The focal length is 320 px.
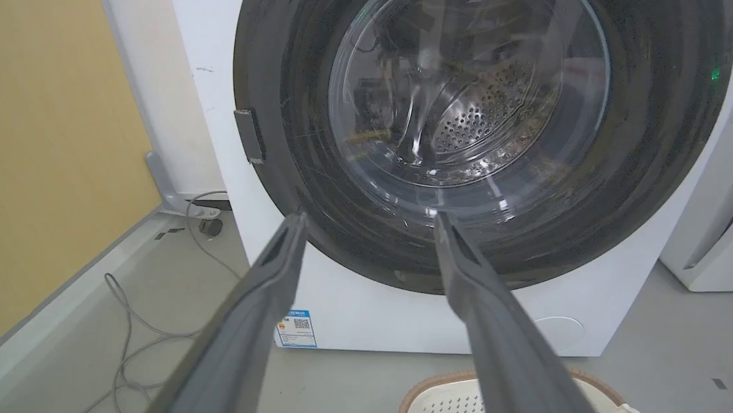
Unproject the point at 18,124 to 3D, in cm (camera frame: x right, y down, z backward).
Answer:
(-72.1, -17.0, -64.0)

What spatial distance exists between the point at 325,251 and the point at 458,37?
30.9 centimetres

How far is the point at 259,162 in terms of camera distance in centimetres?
37.2

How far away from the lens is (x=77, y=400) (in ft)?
1.95

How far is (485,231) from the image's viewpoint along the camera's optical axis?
1.370ft

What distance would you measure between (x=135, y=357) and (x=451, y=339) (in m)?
0.65

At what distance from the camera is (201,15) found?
0.33 metres

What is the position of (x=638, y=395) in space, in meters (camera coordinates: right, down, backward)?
(0.475, 0.333, -0.525)

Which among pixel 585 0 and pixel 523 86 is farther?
pixel 523 86

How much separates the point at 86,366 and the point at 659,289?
128.8cm

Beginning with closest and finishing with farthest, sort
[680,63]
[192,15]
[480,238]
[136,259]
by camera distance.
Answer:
[680,63], [192,15], [480,238], [136,259]

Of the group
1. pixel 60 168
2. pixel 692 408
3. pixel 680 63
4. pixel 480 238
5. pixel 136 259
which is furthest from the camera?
pixel 136 259

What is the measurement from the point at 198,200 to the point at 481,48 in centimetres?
102.1

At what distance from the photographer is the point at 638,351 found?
593 millimetres

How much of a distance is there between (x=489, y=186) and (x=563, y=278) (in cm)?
18.4

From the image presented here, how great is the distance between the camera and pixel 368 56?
358mm

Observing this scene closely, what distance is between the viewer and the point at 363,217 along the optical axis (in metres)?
0.42

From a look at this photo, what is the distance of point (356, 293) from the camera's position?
0.52 metres

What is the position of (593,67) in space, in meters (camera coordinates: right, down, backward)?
(0.243, -0.150, -0.327)

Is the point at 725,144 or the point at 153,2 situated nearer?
the point at 725,144

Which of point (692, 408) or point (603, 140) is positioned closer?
point (603, 140)

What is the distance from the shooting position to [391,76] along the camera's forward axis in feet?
1.24

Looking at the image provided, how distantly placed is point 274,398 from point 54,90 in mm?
820
